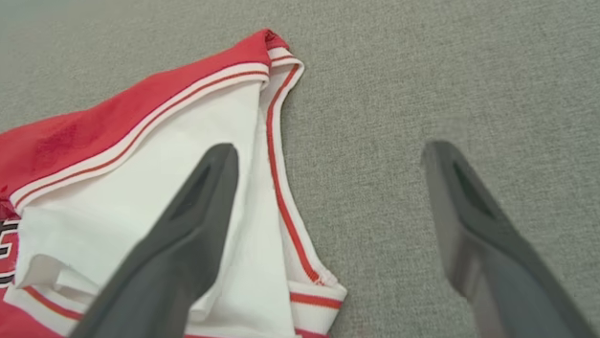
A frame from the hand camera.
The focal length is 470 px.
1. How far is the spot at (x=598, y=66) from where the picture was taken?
20.4 cm
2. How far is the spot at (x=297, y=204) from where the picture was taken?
22.1 cm
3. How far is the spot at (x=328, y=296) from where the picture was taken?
18.8 cm
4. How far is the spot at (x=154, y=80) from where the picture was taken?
27.6 cm
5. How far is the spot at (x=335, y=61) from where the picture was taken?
26.0 cm
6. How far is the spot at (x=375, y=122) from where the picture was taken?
22.9 cm
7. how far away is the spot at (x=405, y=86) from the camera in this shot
23.4 cm
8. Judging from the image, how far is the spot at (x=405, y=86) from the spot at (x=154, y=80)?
14.5 cm
